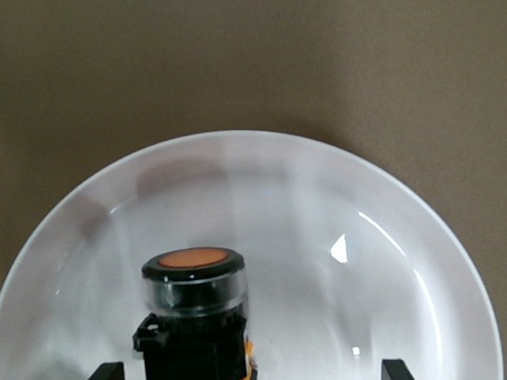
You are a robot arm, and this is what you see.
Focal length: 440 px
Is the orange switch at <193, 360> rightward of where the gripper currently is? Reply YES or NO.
NO
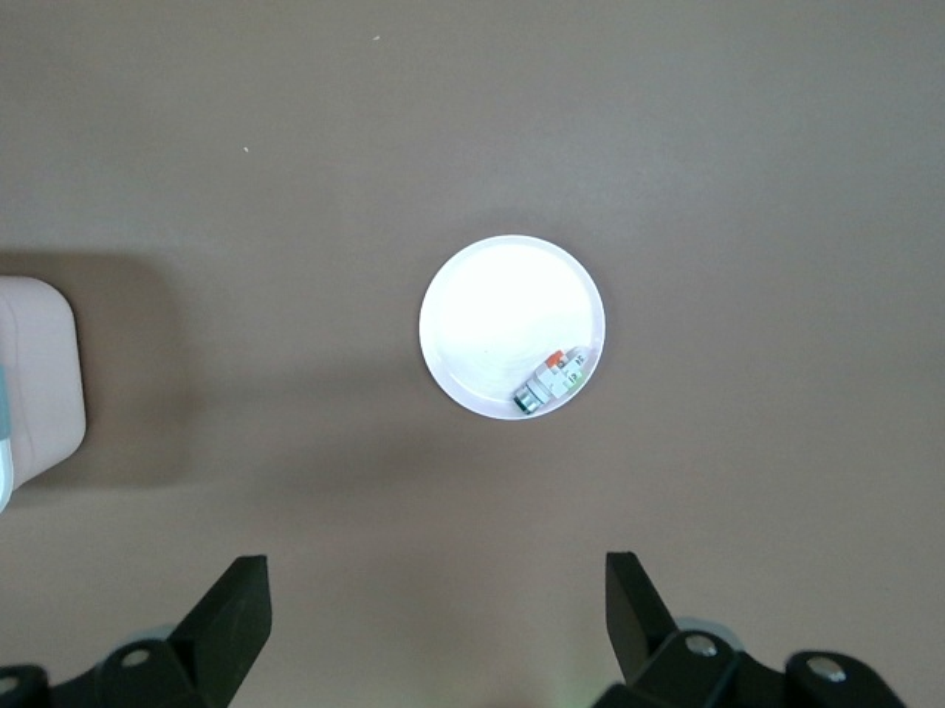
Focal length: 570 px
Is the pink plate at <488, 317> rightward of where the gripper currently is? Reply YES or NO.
YES
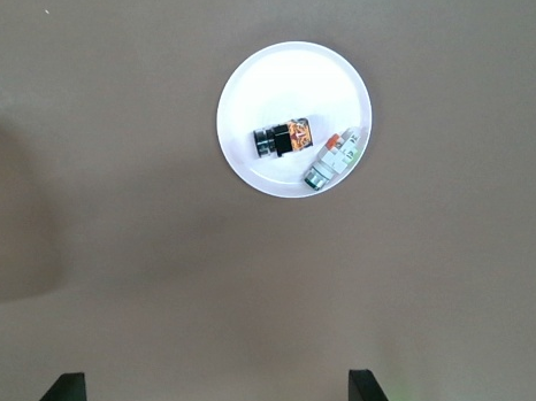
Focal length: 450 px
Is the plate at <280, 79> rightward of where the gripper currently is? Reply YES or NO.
YES
